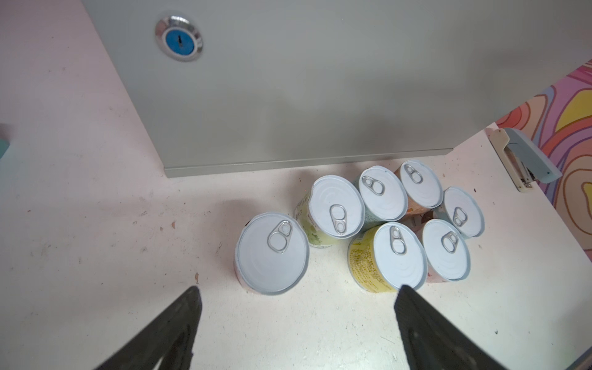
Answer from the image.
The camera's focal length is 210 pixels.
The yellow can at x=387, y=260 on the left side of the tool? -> no
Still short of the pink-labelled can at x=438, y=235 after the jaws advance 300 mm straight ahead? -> no
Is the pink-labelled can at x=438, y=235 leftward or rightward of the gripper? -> right
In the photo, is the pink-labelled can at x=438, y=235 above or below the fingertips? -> above
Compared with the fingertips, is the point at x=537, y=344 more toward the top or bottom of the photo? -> bottom
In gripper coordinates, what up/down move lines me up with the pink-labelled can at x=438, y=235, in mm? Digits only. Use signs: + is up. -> -97
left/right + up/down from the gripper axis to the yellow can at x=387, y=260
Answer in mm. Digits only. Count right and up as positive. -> (105, -95)
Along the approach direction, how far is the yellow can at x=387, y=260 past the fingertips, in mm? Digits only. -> 113
